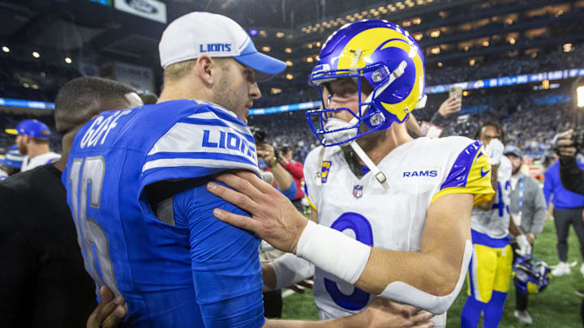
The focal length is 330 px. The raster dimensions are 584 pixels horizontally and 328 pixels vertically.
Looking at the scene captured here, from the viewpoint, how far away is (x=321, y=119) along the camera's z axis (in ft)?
5.30

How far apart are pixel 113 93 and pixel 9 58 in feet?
93.8

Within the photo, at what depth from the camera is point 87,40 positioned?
22.6 metres

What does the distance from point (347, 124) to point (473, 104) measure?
3374 centimetres

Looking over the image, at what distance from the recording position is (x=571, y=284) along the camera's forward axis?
5.01 metres

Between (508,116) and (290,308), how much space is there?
31.4m

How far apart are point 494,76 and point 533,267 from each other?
3136cm

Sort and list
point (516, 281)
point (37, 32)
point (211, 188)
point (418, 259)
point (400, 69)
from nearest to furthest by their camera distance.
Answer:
1. point (211, 188)
2. point (418, 259)
3. point (400, 69)
4. point (516, 281)
5. point (37, 32)

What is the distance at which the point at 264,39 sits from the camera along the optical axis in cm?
3138

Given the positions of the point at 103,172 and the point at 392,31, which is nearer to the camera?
the point at 103,172

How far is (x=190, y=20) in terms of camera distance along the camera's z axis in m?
1.44

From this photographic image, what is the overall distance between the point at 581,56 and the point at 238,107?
36060mm

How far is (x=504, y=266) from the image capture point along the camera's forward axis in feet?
11.1

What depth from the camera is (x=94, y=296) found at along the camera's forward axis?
1.74 metres

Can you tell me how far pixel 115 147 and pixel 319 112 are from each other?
857 millimetres

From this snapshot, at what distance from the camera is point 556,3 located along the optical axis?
98.4 ft

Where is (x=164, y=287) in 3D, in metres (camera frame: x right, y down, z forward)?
(-0.40, 0.38, 1.03)

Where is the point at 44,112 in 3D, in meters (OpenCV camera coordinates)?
(-19.19, -4.02, 25.78)

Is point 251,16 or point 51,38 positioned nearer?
point 251,16

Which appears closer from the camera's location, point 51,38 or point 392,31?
point 392,31

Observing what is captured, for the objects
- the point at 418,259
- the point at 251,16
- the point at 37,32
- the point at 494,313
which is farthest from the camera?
the point at 37,32

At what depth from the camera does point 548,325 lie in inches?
152

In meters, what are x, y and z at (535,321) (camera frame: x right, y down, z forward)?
(2.91, 1.89, 3.97)
